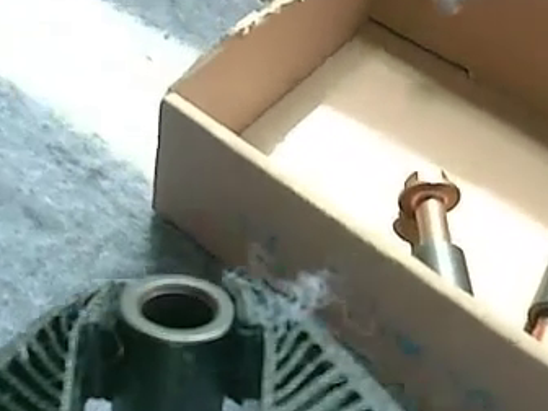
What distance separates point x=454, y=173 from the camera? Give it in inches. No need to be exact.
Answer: 11 inches
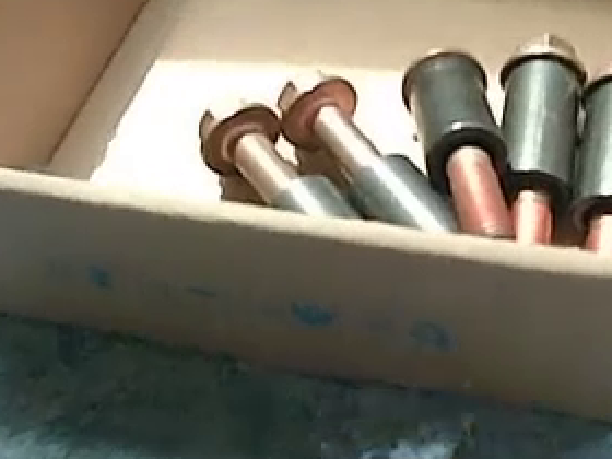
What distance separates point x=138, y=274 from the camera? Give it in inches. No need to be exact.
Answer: 8 inches
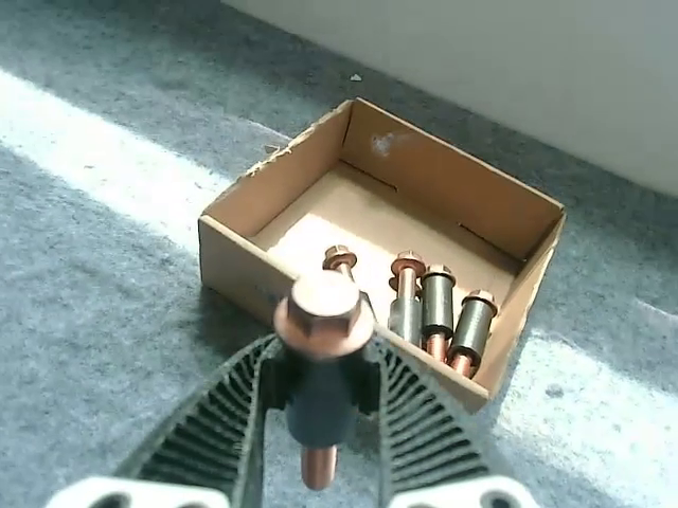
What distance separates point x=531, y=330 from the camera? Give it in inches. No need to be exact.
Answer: 12 inches
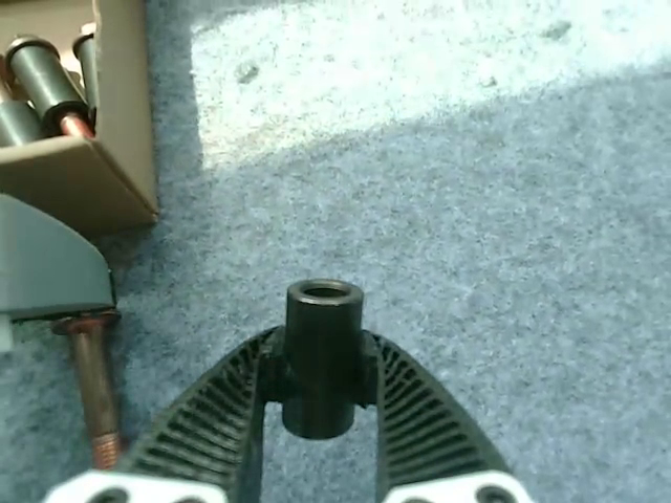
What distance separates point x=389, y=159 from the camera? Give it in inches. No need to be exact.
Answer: 8 inches
